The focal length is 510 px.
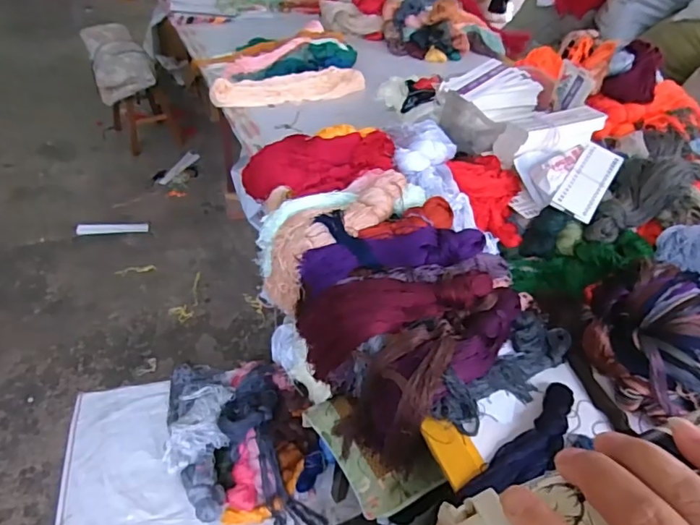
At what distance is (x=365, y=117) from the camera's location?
5.662 feet

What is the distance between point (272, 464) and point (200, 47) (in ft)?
5.083

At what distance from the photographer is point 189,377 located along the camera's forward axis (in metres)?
1.573

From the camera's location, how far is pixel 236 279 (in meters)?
1.929

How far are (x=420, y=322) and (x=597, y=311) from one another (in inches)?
12.88

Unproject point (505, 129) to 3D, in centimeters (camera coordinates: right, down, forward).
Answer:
(38.2, -32.7, 124.6)

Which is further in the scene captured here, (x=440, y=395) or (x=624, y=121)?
(x=624, y=121)

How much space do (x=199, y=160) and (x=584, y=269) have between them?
204.8 cm

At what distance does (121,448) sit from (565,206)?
51.62 inches

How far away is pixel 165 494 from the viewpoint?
4.321ft

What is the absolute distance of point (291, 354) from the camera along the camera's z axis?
153.0cm

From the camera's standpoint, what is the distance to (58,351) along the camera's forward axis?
166.5cm

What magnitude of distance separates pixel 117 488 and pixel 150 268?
83.5cm

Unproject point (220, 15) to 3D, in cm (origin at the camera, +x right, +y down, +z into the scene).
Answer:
(-58.4, -111.1, 228.8)

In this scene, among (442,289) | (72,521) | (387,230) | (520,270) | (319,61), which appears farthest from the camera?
(319,61)

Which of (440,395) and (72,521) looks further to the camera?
(72,521)

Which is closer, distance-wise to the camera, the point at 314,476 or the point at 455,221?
the point at 455,221

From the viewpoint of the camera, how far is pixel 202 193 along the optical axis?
7.716 feet

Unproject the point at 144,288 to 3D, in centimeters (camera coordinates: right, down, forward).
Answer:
(-75.4, 9.4, 186.4)

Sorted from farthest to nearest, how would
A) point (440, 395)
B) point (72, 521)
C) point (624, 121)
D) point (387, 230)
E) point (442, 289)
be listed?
1. point (624, 121)
2. point (72, 521)
3. point (387, 230)
4. point (442, 289)
5. point (440, 395)

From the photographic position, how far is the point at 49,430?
1461 mm

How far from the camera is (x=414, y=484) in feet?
3.065

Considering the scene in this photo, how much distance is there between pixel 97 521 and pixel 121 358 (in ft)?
1.686
